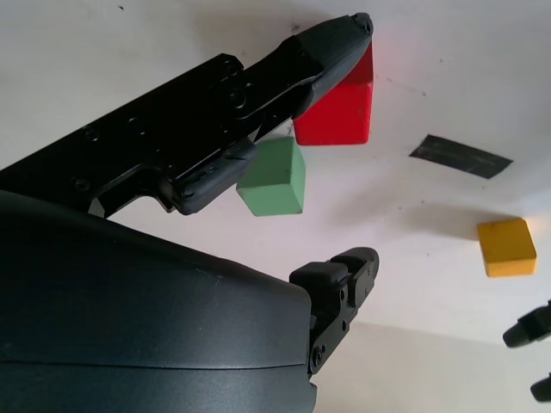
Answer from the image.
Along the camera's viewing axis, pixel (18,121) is 300 millimeters out.
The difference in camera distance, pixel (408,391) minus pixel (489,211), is 601 millimeters.
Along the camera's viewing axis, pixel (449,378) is 942 millimeters out.
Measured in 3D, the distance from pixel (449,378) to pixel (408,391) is 121 millimeters.
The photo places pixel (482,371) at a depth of 936 millimeters.
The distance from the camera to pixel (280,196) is 276 millimeters.
